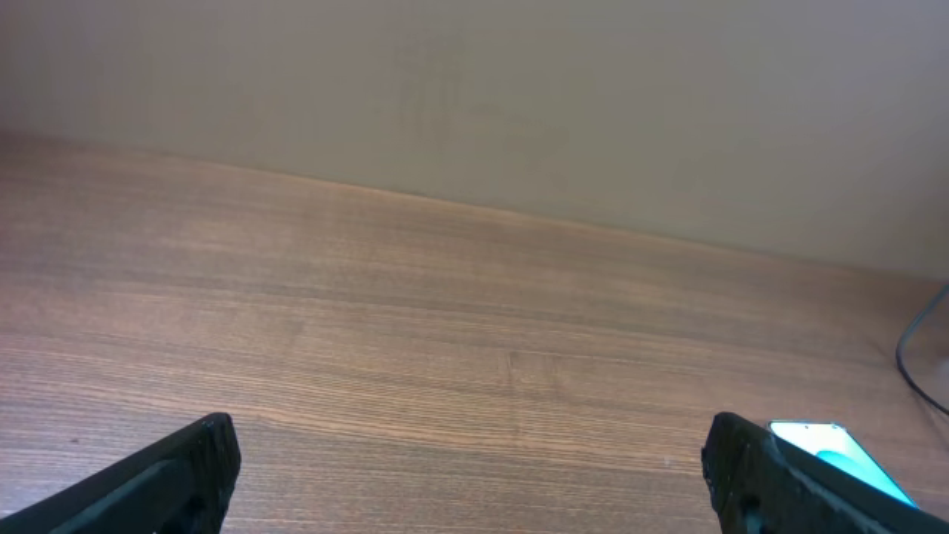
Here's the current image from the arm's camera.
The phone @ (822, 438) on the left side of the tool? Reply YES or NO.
NO

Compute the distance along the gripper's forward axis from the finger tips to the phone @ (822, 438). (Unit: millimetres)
197 mm more.

